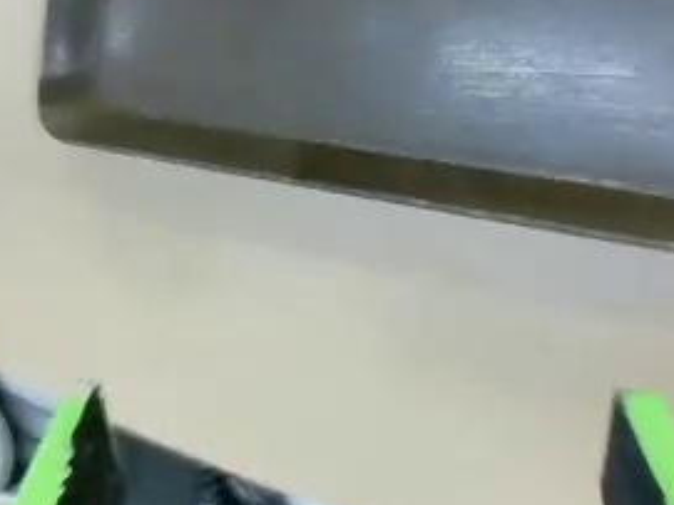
please estimate depth for the spot at pixel (667,165)
(A) 34.8 centimetres
(B) 66.1 centimetres
Answer: A
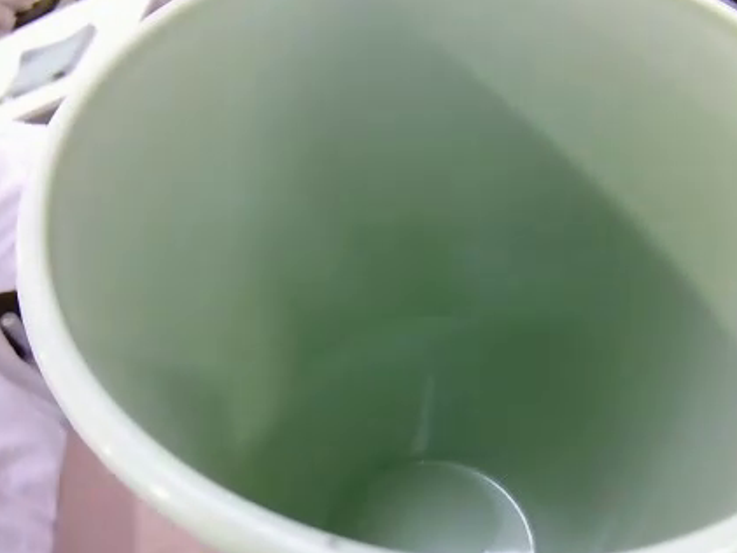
please estimate depth for the spot at pixel (69,520)
(A) 45.1 centimetres
(B) 25.7 centimetres
Answer: A
